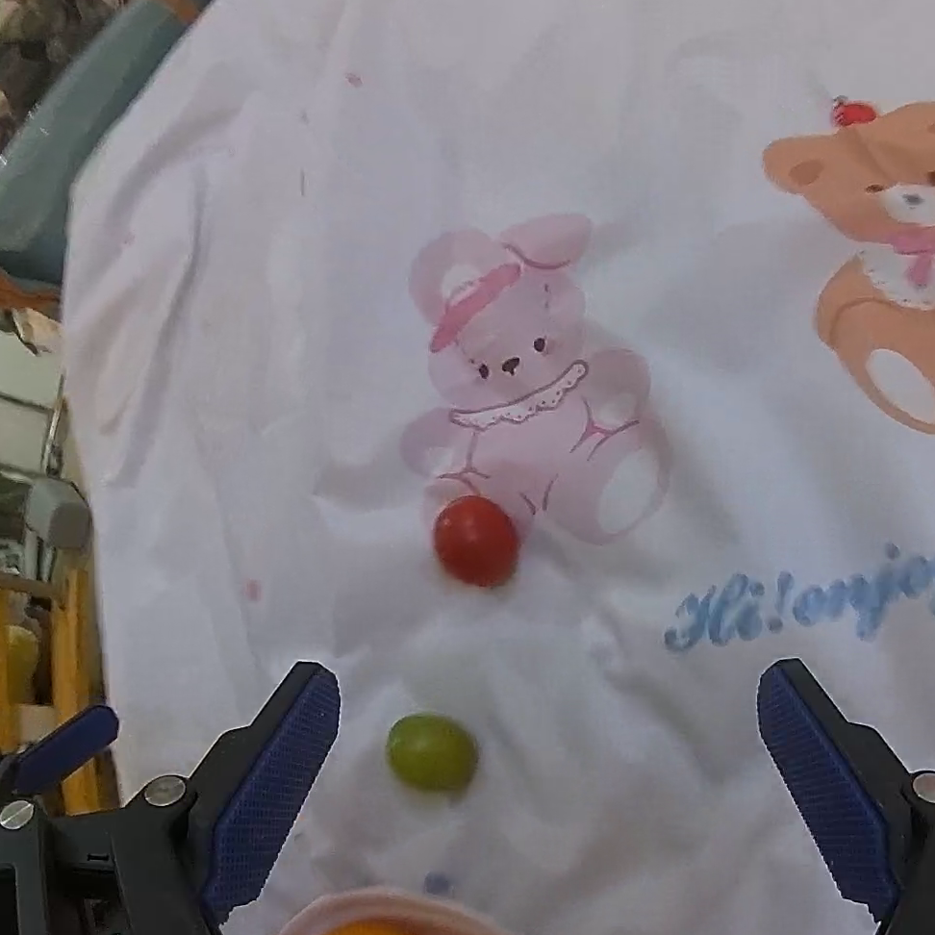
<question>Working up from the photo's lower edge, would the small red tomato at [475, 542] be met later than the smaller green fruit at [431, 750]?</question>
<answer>yes</answer>
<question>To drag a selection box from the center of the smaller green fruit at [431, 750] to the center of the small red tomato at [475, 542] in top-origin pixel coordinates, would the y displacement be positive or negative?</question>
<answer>negative</answer>
